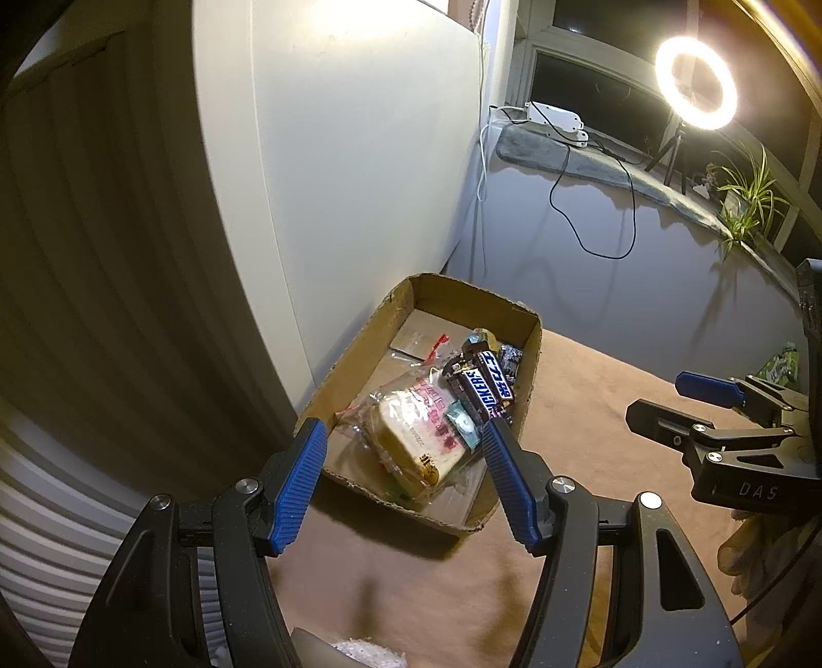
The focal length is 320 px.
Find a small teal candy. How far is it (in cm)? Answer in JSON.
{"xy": [463, 424], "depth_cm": 26.2}
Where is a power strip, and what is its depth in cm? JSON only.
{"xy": [555, 121], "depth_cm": 51.0}
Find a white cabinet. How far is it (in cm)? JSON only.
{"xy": [334, 154], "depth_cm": 19.8}
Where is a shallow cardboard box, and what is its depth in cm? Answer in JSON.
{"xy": [526, 379], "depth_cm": 30.7}
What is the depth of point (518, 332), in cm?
37.6
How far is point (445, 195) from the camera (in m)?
0.522
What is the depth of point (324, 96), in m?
0.157
